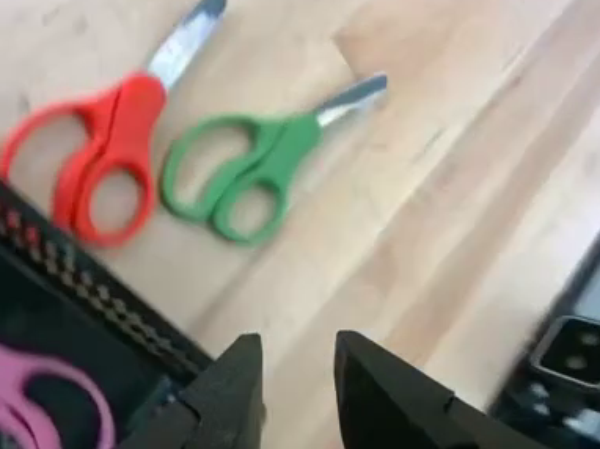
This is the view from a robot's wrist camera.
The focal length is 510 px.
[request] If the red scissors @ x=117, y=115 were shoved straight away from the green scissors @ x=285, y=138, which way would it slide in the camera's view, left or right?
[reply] Left.
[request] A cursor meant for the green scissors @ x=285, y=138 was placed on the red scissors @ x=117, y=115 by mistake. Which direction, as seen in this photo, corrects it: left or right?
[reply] Right.
